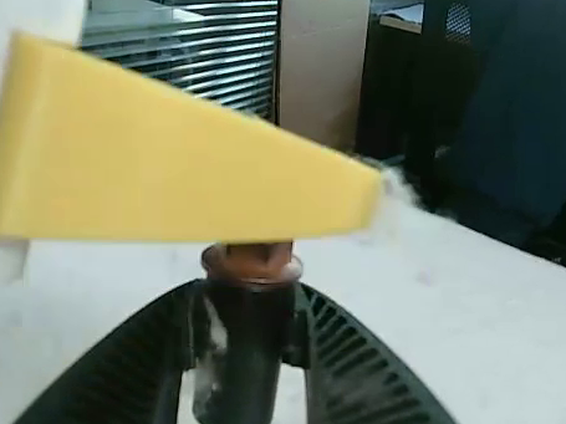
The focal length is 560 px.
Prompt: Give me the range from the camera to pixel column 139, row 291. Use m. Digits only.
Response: 0.344

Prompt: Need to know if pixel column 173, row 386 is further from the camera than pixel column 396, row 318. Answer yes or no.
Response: no

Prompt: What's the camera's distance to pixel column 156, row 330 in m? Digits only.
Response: 0.113

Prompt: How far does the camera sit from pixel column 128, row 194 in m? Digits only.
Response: 0.083

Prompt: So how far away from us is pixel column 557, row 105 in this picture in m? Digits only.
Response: 0.460

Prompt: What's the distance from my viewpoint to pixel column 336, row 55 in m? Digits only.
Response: 1.371

